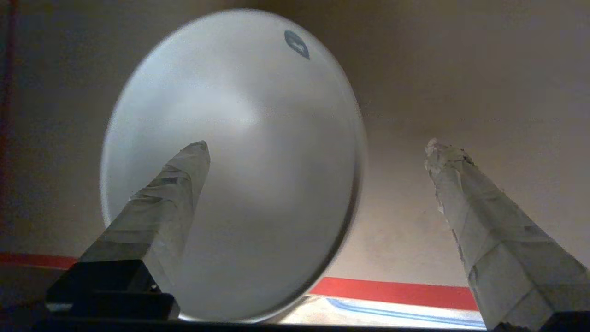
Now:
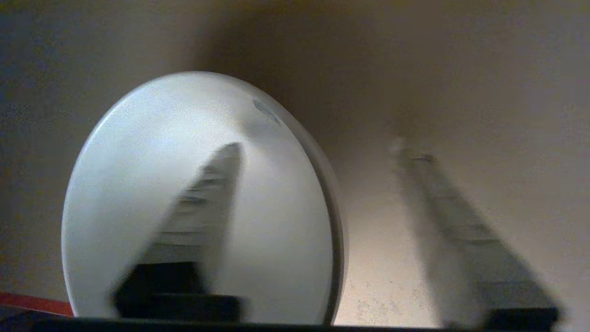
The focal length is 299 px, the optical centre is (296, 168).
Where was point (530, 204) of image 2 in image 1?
[555, 132]
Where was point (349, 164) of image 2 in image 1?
[370, 109]
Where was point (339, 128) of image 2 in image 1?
[360, 77]
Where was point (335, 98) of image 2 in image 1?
[356, 48]
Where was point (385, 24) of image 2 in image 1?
out of view
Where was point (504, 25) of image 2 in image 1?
out of view
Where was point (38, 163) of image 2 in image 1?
[70, 135]
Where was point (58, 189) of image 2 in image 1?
[88, 158]
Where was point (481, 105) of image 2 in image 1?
[500, 41]
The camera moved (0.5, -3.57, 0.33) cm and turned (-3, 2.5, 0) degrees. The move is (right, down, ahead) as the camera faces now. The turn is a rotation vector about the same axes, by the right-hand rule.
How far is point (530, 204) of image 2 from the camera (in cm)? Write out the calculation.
Match in image 1: (555, 132)
Lens distortion: small
Corrected for the turn = (555, 132) rotated by (3, -2.5, 0) degrees = (535, 118)
Shift in y = 118 - 204 = -86 px
Pixels from centre = 118 - 168 = -50 px
Depth = (focal length × move down - pixels from centre × move ahead) / shift = (299 × (-3.57) - (-50) × 0.33) / (-86) = (-1067.43 - (-16.5)) / (-86) = -1050.93 / (-86) = 12.2 cm
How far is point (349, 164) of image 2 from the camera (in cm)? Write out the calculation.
Match in image 1: (370, 109)
Lens distortion: small
Corrected for the turn = (370, 109) rotated by (3, -2.5, 0) degrees = (357, 93)
Shift in y = 93 - 164 = -71 px
Pixels from centre = 93 - 168 = -75 px
Depth = (focal length × move down - pixels from centre × move ahead) / shift = (299 × (-3.57) - (-75) × 0.33) / (-71) = (-1067.43 - (-24.75)) / (-71) = -1042.68 / (-71) = 14.7 cm
